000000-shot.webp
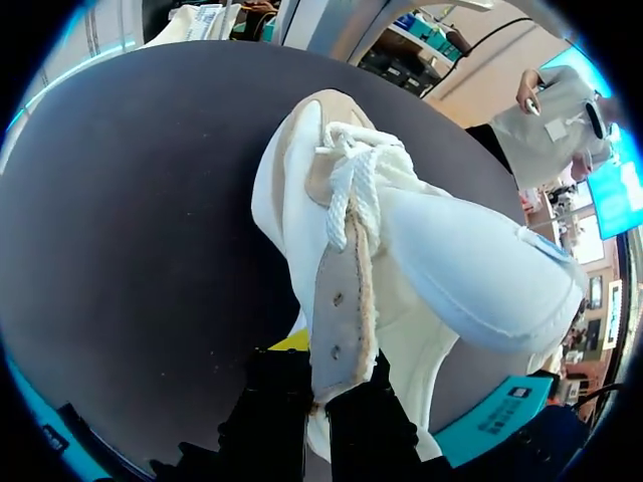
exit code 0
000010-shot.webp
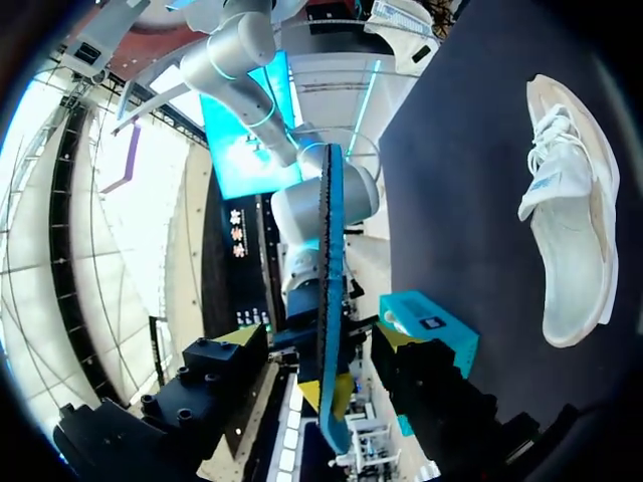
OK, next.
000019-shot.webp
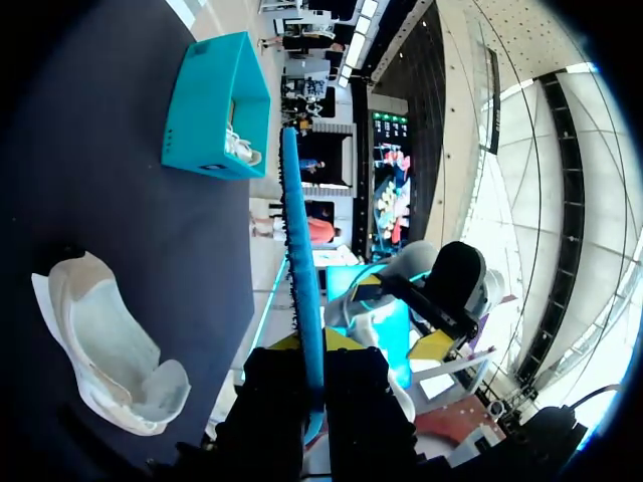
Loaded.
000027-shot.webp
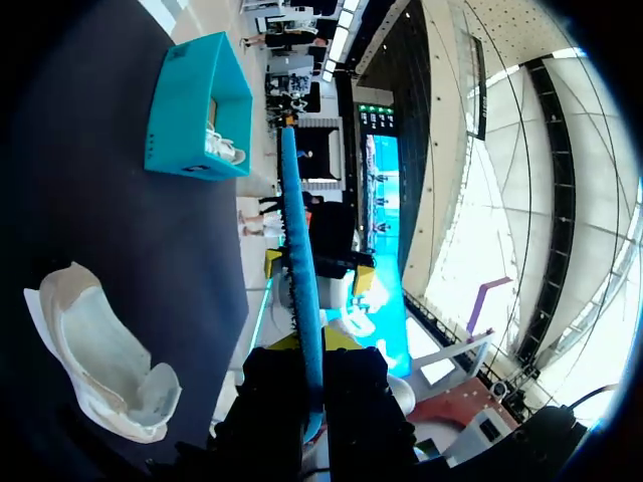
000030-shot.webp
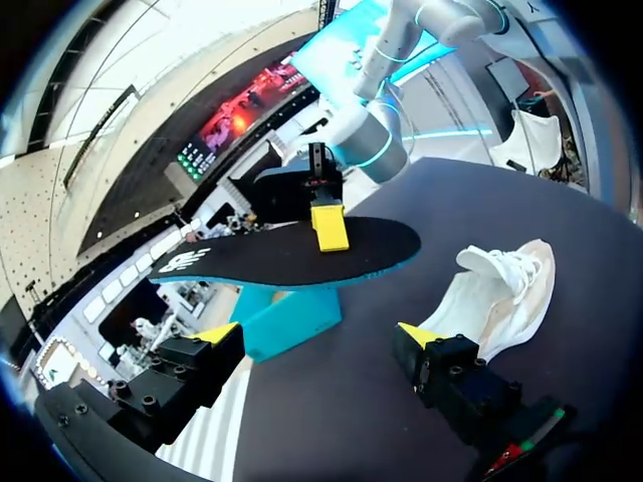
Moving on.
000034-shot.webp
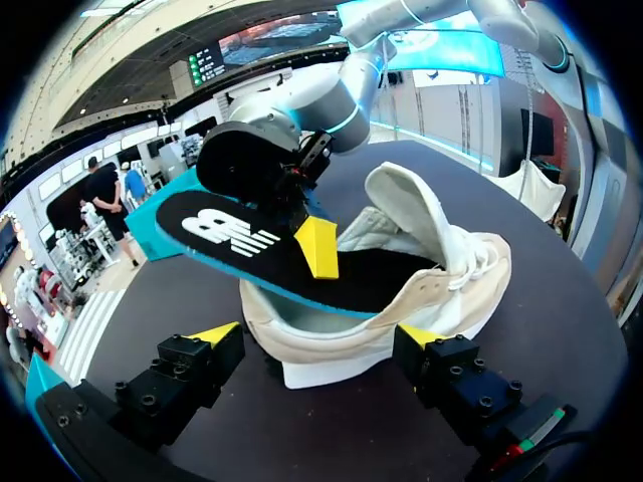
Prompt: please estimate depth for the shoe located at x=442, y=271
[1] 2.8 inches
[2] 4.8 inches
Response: [2] 4.8 inches

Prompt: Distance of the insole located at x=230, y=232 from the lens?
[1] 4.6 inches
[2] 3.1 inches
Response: [1] 4.6 inches

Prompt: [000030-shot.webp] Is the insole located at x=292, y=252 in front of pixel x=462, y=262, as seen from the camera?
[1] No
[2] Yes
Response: [2] Yes

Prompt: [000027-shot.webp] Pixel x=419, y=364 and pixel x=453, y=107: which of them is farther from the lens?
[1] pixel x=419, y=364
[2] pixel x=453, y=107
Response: [2] pixel x=453, y=107

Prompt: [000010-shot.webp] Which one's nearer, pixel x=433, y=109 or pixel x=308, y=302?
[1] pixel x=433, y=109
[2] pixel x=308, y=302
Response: [2] pixel x=308, y=302

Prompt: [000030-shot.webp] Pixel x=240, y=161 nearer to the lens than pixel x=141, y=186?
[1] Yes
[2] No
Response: [2] No

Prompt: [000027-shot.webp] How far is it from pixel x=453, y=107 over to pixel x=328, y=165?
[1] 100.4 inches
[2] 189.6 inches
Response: [2] 189.6 inches

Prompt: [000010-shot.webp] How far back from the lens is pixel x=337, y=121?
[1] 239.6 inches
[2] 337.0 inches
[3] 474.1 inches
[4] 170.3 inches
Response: [4] 170.3 inches

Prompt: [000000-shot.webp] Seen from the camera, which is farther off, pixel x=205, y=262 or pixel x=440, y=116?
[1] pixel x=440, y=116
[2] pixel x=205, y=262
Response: [1] pixel x=440, y=116

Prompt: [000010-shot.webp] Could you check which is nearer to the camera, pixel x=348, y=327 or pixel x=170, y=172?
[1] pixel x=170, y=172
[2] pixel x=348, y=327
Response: [2] pixel x=348, y=327

